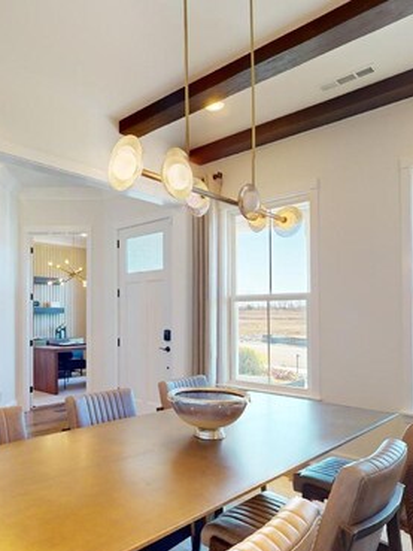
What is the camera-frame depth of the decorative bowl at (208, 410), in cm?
187.4
